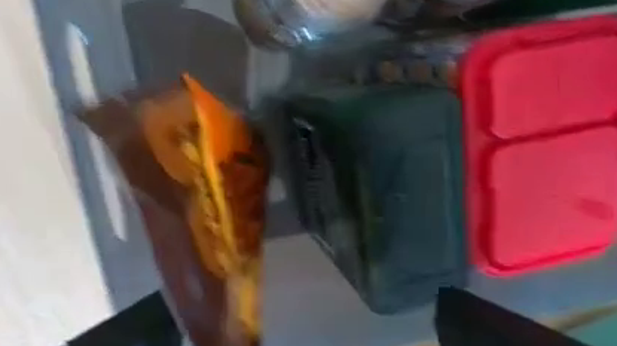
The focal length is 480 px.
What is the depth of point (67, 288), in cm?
20.3
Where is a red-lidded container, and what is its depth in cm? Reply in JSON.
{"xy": [547, 72], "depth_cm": 11.8}
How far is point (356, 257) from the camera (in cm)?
13.4
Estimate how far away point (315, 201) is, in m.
0.163
